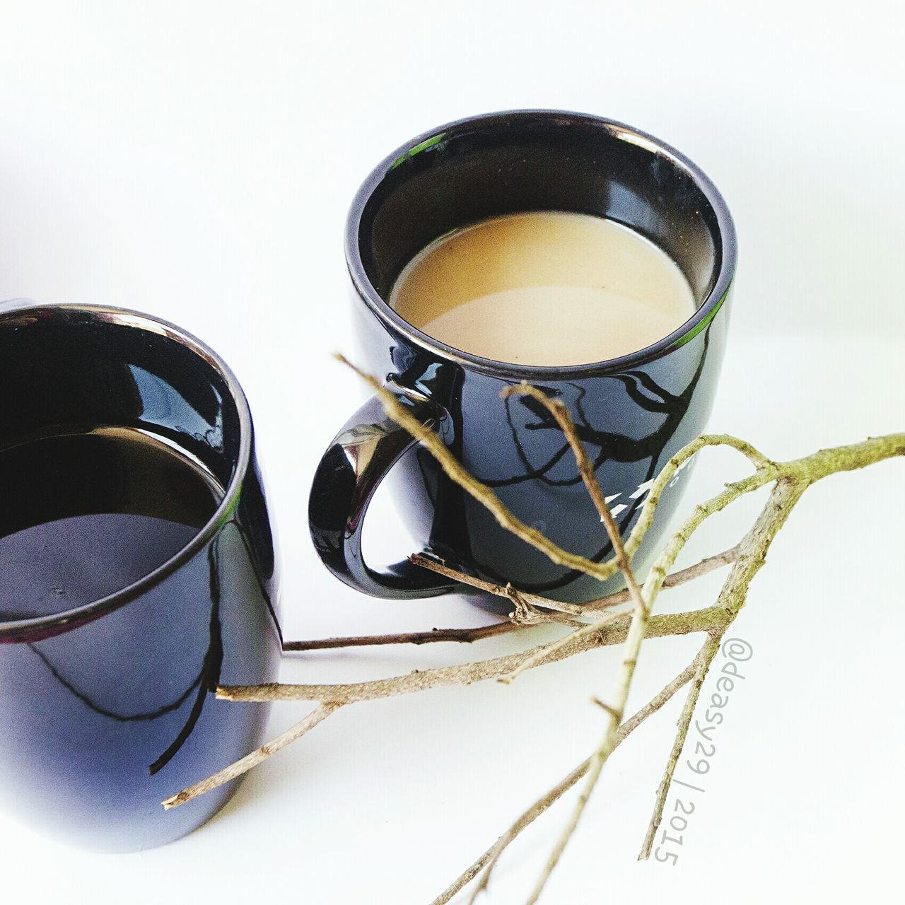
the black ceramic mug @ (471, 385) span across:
8.7 cm
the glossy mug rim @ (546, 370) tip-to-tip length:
8.9 cm
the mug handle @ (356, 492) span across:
3.8 cm
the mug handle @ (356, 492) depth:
36.5 cm
